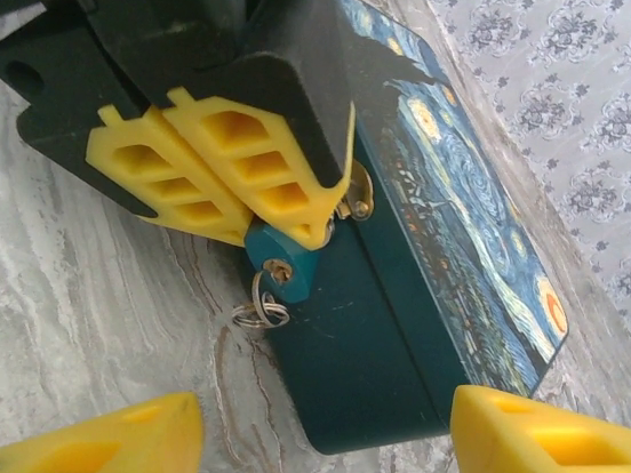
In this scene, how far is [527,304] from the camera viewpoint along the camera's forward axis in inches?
7.38

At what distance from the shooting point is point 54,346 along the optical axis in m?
0.141

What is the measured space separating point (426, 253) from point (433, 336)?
0.084 ft

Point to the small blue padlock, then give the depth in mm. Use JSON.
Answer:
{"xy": [282, 258], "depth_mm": 121}

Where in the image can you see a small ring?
(254,310)

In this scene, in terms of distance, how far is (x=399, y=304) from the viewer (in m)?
0.138

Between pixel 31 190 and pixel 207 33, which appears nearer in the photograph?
pixel 207 33

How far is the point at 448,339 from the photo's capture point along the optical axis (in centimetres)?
13.0

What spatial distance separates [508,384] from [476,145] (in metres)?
0.134

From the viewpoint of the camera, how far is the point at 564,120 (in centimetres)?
51.2

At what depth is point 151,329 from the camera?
163mm

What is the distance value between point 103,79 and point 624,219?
58.7 cm

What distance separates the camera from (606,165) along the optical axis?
50.2cm

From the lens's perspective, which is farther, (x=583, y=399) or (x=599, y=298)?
(x=599, y=298)

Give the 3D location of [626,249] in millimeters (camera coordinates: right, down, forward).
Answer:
(368, 16, 518)

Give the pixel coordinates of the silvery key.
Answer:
(263, 289)

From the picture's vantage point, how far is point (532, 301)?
19.3cm

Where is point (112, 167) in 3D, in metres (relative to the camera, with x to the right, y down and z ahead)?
(-0.041, -0.014, 0.091)

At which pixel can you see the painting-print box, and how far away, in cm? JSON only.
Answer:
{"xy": [447, 253], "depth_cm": 14.9}
